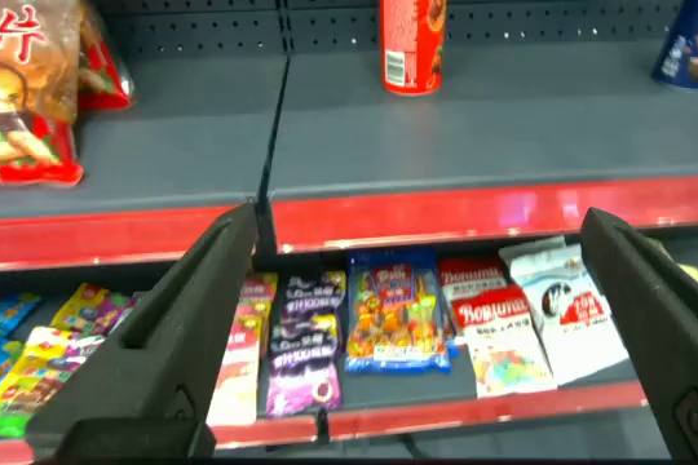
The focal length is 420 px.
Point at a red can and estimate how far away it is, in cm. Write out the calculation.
Position in the image: (410, 47)
Opposite edges: (380, 47), (442, 47)
Apparent size = 442 - 380 = 62 px
True size ≈ 6.4 cm
Depth = focal length * true size / apparent size = 420 * 6.4 / 62 = 43.4 cm
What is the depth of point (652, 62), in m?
0.51
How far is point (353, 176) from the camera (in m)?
0.35
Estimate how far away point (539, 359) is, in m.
0.67
